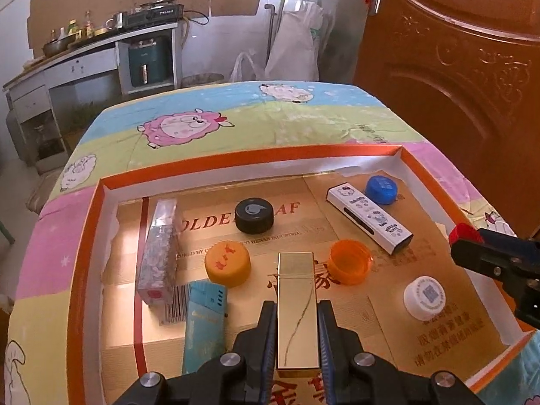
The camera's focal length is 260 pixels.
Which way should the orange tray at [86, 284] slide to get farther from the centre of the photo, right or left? Left.
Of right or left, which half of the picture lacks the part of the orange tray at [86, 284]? Right.
